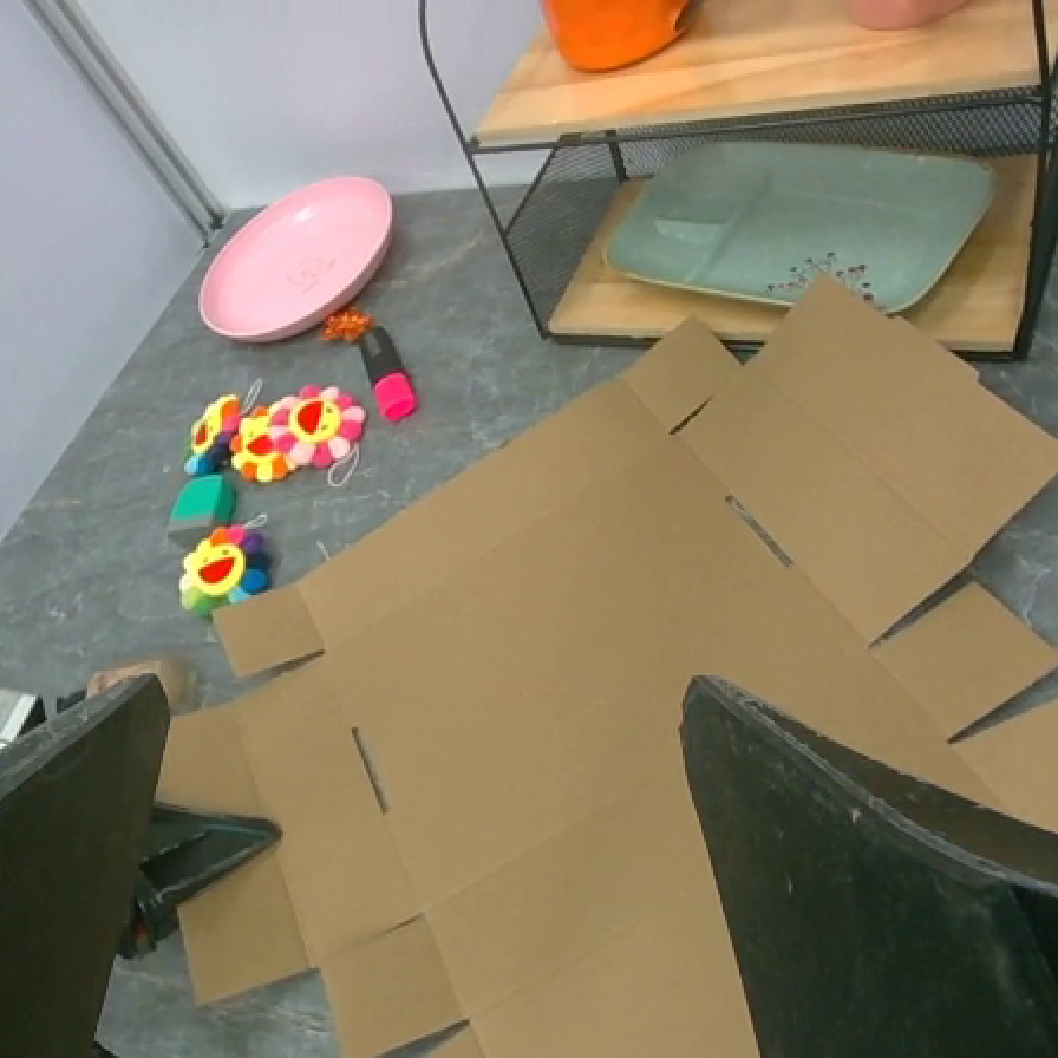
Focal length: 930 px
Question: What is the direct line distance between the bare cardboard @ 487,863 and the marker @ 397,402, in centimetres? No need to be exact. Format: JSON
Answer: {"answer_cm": 34}

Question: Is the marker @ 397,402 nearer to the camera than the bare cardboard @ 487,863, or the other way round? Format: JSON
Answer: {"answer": "bare cardboard"}

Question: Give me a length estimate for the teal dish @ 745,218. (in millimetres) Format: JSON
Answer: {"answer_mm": 215}

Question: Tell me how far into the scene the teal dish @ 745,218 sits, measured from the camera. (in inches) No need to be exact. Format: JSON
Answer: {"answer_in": 24}

